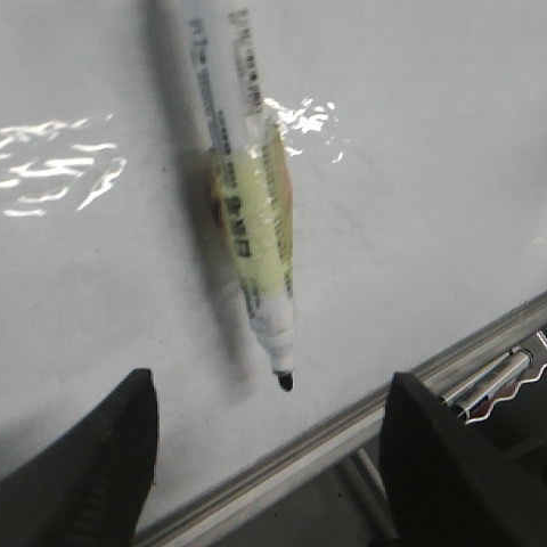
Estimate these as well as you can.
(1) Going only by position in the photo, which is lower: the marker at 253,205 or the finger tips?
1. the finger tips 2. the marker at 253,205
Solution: 1. the finger tips
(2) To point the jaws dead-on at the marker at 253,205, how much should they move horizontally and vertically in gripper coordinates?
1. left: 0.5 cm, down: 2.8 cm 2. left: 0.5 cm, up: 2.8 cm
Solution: 2. left: 0.5 cm, up: 2.8 cm
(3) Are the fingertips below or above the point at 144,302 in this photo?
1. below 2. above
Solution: 1. below
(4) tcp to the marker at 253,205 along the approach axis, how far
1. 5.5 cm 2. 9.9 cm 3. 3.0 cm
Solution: 1. 5.5 cm
